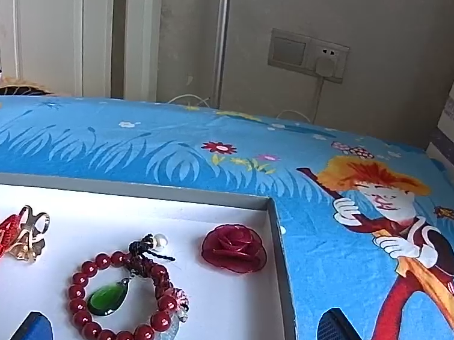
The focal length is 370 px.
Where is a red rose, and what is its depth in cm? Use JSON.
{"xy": [235, 248], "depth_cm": 26.1}
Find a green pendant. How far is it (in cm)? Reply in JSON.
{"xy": [108, 298], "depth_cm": 23.6}
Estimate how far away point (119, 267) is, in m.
0.27
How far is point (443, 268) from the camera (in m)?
0.29
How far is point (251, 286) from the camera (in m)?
0.26
